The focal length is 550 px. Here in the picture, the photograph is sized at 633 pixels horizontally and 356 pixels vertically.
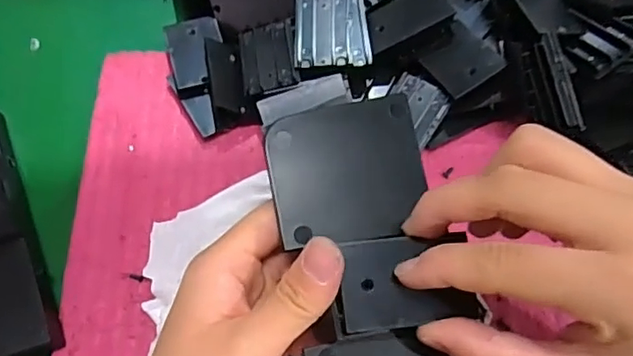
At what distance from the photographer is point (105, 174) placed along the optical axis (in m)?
0.337

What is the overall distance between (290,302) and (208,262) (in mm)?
39

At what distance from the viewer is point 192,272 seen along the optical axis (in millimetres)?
220

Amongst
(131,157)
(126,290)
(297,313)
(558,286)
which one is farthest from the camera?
(131,157)

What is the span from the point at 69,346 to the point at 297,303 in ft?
0.522

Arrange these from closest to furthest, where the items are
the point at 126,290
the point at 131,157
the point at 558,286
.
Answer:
the point at 558,286 → the point at 126,290 → the point at 131,157

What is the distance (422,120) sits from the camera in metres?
0.348

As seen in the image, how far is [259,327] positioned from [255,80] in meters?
0.189

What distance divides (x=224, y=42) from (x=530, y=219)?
0.800 feet

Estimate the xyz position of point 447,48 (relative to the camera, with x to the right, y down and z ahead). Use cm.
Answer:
(8.1, -8.0, 36.2)

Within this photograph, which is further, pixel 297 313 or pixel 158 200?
pixel 158 200

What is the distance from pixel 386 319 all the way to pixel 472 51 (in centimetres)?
19.8

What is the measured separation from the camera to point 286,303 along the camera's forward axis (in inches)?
8.20

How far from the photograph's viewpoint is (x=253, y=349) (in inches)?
7.95

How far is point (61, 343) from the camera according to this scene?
0.291m

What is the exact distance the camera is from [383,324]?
0.713 feet

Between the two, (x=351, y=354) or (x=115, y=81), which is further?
(x=115, y=81)

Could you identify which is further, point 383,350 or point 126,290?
point 126,290

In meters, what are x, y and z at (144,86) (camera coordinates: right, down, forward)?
(-0.115, -0.060, 0.368)

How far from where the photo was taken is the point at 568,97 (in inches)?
12.31

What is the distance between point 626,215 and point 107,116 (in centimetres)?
29.7

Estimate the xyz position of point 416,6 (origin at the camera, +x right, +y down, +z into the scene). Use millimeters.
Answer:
(62, -107, 366)

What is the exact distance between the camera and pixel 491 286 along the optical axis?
193 mm
